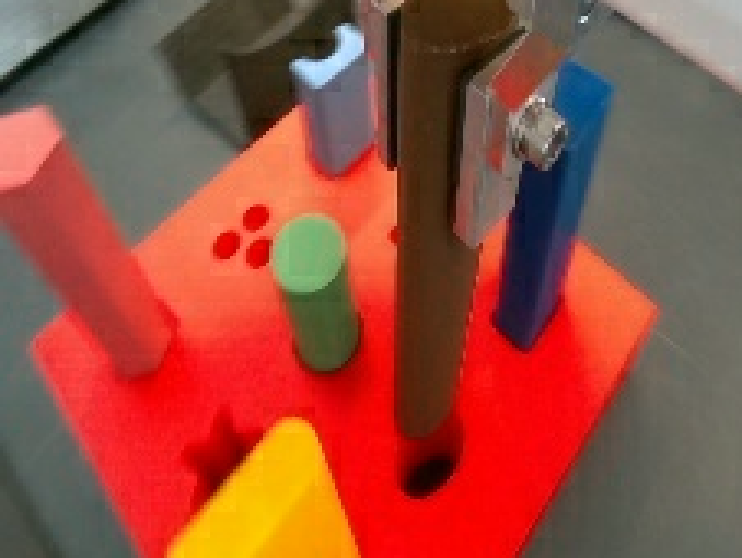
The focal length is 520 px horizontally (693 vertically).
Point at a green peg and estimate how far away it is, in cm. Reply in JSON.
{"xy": [313, 293], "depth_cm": 21.1}
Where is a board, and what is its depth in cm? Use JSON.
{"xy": [556, 415], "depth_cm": 23.7}
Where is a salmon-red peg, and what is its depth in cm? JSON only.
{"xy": [87, 244], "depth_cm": 20.0}
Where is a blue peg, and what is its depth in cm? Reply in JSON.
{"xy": [543, 224], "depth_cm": 19.8}
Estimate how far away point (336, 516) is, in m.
0.15
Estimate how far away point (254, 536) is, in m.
0.12
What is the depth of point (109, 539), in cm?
26.6
